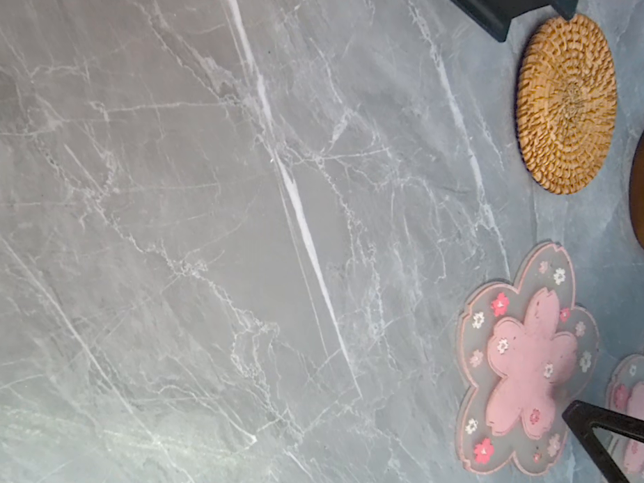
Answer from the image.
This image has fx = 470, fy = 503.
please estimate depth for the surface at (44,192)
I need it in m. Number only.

0.164

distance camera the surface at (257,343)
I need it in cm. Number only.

22.9

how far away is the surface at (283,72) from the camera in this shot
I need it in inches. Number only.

9.0

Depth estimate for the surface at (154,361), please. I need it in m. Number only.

0.195

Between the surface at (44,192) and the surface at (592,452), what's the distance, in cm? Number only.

36.2

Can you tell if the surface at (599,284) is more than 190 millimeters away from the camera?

Yep.

